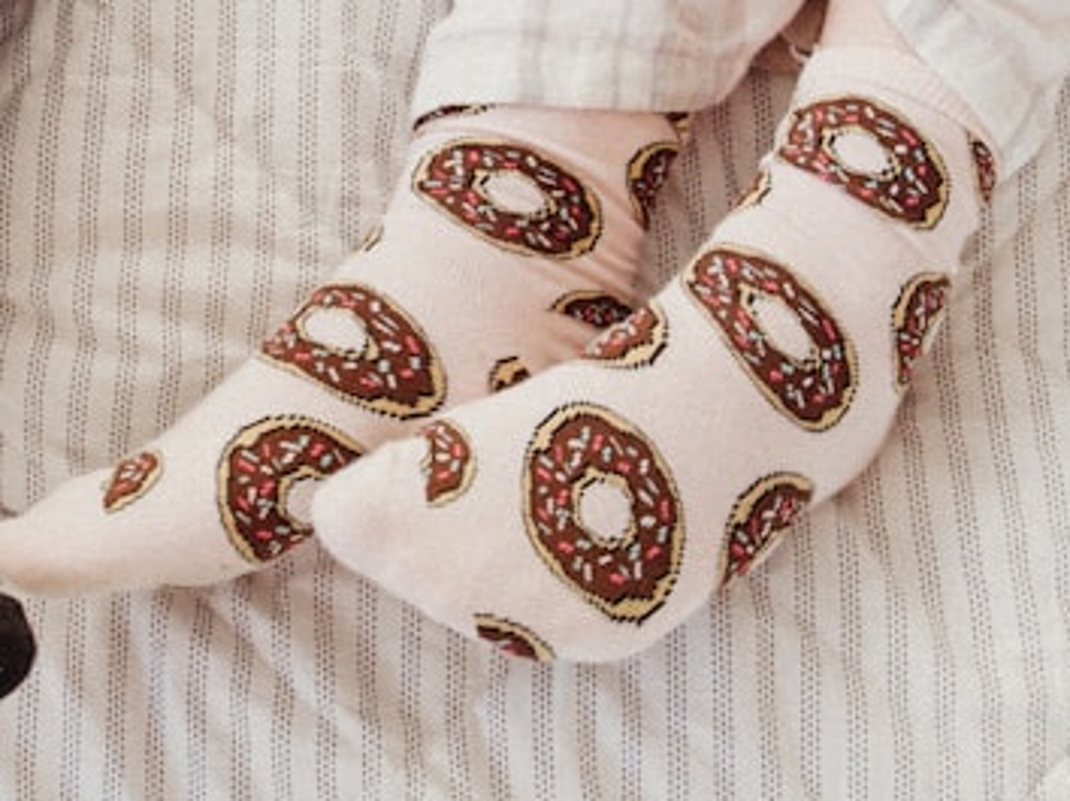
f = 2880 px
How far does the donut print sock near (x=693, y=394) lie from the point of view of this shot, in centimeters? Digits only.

88.5

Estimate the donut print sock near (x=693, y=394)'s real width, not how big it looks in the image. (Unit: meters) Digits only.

0.078

